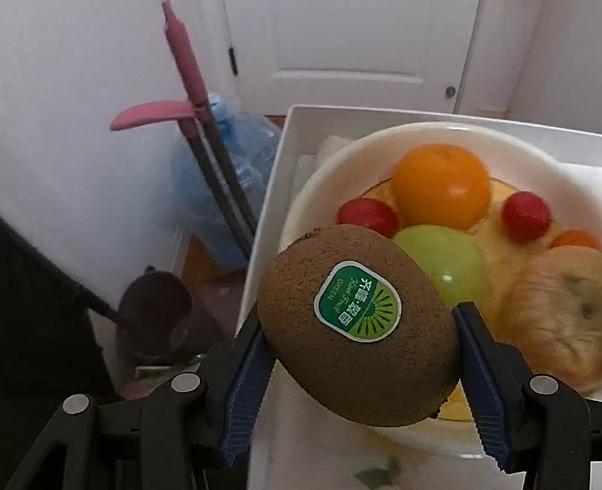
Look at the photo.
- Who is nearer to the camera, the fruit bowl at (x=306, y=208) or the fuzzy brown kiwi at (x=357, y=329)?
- The fuzzy brown kiwi.
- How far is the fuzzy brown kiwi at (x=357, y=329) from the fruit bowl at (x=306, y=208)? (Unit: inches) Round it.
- 5 inches.
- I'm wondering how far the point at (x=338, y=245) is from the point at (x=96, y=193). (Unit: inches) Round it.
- 28 inches.
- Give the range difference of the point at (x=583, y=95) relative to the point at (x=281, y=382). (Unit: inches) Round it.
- 19 inches.
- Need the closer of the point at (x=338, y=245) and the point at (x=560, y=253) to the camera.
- The point at (x=338, y=245).
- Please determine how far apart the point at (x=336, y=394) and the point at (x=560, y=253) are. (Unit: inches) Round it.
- 5 inches.
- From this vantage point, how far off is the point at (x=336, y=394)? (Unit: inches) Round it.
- 4 inches.
